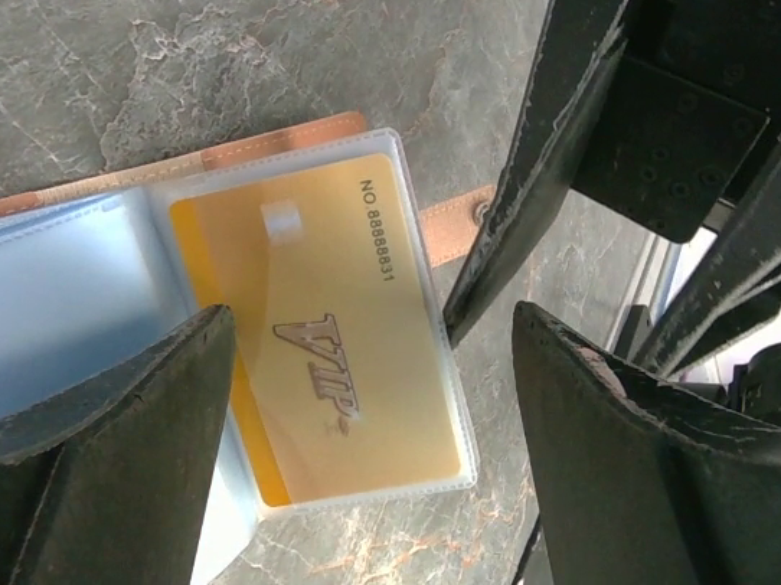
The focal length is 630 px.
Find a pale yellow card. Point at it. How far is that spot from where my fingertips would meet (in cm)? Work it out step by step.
Where the fingertips would meet: pixel (370, 319), depth ≈ 14.9 cm
Pale yellow card: pixel (294, 242), depth ≈ 14.6 cm
Forward = object depth - fingertip depth = 14.6 - 14.9 = -0.3 cm
Right of the fingertips ≈ -1.8 cm
Down from the fingertips ≈ -1.8 cm
Straight-line distance = √(forward² + right² + down²) = √((-0.3)² + (-1.8)² + (-1.8)²) = 2.6 cm
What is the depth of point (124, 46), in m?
0.16
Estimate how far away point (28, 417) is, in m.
0.08
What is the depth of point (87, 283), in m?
0.13
